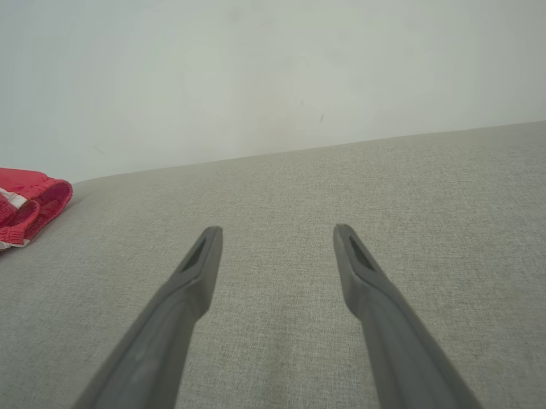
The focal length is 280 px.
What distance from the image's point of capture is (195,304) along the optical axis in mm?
83

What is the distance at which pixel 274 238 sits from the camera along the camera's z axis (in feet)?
0.794

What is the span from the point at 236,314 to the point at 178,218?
0.155 meters

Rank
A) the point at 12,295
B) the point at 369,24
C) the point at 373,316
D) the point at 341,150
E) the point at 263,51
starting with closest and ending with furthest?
the point at 373,316, the point at 12,295, the point at 341,150, the point at 369,24, the point at 263,51

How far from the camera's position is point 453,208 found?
219mm

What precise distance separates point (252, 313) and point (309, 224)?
0.300ft

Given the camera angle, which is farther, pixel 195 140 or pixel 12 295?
pixel 195 140

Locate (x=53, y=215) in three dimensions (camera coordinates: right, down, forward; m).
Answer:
(-0.320, 0.015, 0.414)

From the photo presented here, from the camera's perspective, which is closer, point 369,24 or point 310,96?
point 369,24

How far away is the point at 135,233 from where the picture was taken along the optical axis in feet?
1.005

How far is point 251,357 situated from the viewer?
0.547 ft

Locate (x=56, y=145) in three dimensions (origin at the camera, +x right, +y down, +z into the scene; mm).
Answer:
(-584, -160, 764)

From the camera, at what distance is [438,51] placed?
434 millimetres

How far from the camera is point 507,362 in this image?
0.420 ft

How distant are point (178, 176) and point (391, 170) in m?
0.307

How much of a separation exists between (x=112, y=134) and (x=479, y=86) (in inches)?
30.77

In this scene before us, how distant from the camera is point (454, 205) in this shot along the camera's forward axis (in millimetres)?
221

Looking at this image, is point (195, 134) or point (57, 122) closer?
point (195, 134)

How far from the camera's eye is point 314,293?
0.615 ft

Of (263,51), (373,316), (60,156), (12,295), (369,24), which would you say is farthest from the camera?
(60,156)

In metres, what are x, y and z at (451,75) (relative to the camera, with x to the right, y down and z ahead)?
(0.300, -0.217, 0.446)

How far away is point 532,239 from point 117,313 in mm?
307

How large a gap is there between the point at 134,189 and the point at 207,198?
0.534ft
